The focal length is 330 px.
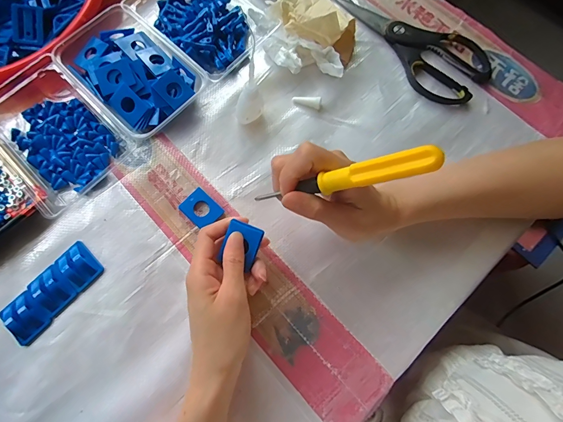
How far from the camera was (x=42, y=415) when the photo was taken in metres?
0.298

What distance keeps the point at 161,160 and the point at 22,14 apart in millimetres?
252

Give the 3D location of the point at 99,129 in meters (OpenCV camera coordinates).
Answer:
(-0.217, -0.098, 0.363)

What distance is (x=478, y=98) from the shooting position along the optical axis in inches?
16.36

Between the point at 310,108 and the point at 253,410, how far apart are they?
0.326 metres

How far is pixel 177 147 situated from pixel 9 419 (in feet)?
1.025

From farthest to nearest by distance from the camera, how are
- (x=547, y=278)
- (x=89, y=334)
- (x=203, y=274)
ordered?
(x=547, y=278) → (x=89, y=334) → (x=203, y=274)

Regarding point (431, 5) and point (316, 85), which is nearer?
point (316, 85)

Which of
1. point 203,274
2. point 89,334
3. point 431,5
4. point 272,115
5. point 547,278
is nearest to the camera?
point 203,274

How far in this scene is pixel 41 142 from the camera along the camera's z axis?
0.353 metres

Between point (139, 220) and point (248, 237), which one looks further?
point (139, 220)

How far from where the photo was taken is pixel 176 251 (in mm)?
344

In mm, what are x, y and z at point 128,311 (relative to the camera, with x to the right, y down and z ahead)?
(-157, 102, 326)

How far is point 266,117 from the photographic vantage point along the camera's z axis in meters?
0.389

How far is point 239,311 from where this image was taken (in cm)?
27.6

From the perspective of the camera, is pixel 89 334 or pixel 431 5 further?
pixel 431 5

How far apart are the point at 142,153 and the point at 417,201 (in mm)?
301

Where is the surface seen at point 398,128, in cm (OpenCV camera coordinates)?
(13.6, -9.9, 39.6)

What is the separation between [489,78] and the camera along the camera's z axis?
423 millimetres

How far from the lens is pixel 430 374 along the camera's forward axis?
0.379 meters

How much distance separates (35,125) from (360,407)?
0.466m

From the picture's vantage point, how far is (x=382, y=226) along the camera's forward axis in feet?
0.989

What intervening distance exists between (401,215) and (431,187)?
4.6cm
